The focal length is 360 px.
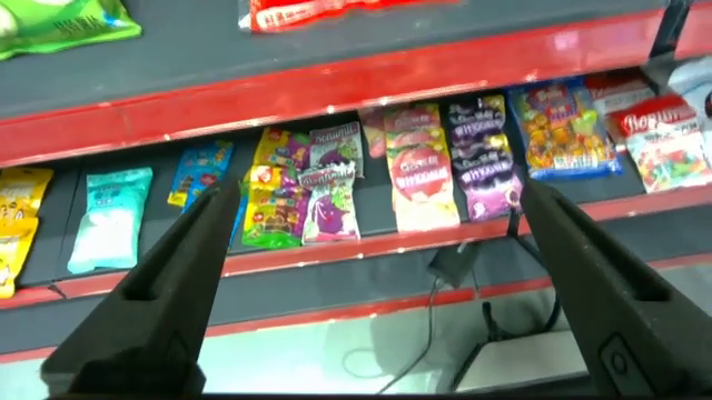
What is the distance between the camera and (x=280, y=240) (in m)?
0.666

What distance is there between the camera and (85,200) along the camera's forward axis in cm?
78.5

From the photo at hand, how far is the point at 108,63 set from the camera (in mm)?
320

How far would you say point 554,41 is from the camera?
0.287 metres

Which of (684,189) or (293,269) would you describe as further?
(293,269)

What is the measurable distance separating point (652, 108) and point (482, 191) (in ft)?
1.161

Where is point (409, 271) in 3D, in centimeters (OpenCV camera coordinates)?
(14.9, 17.8, 103.0)

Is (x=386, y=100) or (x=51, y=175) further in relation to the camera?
(x=51, y=175)

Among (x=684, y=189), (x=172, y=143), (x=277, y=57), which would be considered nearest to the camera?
(x=277, y=57)

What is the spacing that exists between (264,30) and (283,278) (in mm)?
839

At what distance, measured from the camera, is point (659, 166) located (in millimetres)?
655

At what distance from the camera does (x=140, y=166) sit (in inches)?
31.05

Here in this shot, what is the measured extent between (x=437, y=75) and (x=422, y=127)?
431 millimetres

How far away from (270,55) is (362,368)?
967mm

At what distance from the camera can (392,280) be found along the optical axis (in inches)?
40.60

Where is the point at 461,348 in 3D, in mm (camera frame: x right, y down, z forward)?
(295, 397, 1038)

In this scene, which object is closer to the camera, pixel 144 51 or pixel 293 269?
pixel 144 51

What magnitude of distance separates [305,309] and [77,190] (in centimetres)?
61.5

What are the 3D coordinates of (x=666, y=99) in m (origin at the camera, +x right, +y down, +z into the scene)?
(0.576, -0.204, 0.678)

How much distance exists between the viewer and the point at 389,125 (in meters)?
0.737

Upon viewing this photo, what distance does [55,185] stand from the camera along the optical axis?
0.806m

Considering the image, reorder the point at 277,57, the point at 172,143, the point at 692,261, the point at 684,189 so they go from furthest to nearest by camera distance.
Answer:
the point at 692,261 → the point at 172,143 → the point at 684,189 → the point at 277,57

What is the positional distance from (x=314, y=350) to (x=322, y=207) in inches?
23.56
